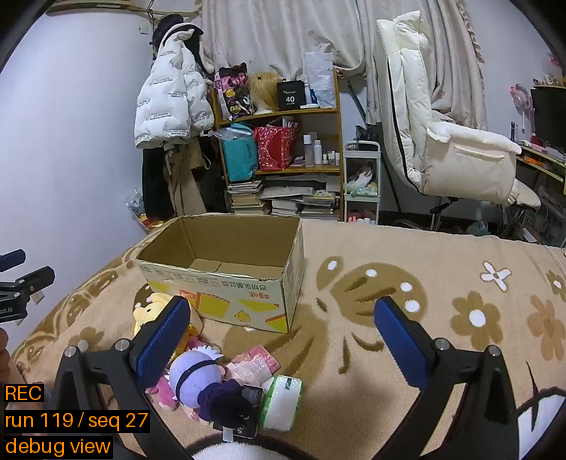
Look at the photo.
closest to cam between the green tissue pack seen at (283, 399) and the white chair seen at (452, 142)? green tissue pack
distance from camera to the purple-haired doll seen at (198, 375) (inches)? 7.0
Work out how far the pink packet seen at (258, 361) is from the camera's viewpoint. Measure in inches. 9.1
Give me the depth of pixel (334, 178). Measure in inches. 46.1
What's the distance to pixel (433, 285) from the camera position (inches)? 12.5
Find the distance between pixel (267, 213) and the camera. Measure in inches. 53.1
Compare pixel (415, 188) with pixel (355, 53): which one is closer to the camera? pixel (415, 188)
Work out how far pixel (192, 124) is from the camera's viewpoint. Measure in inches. 39.0
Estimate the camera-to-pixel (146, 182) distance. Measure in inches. 42.3
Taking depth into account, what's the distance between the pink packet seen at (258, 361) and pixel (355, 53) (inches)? 54.3
